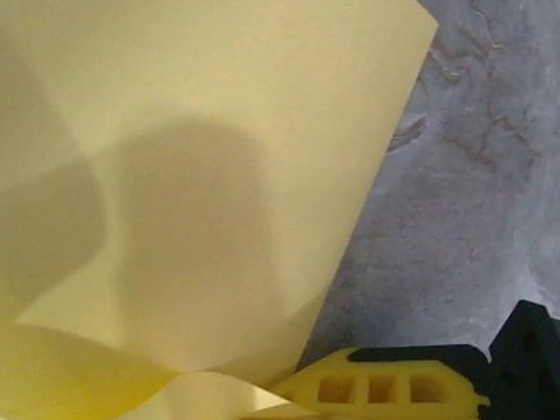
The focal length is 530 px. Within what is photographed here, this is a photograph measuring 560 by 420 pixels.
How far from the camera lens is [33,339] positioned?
9.5 centimetres

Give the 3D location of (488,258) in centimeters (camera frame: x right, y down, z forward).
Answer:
(9.2, 2.1, 22.8)

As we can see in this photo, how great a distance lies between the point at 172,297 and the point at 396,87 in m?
0.08

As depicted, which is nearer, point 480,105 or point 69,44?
point 69,44

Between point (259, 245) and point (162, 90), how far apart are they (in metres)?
0.04

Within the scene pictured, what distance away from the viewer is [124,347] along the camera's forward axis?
109 mm

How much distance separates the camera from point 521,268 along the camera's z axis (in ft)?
0.87

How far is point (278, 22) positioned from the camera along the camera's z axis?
10.9 centimetres

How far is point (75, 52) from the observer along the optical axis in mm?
85

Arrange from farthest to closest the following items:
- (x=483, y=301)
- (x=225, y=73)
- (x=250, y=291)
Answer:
(x=483, y=301) > (x=250, y=291) > (x=225, y=73)

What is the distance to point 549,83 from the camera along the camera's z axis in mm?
211

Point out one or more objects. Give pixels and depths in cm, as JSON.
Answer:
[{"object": "curled sheet", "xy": [175, 123], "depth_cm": 10.1}]

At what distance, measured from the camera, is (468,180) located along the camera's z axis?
18.9 cm

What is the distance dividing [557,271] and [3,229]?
31.6 centimetres

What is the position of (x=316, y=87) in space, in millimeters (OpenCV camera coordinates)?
(8, -28, 122)

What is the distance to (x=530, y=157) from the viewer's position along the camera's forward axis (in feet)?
0.73

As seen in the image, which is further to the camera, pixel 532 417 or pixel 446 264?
pixel 446 264
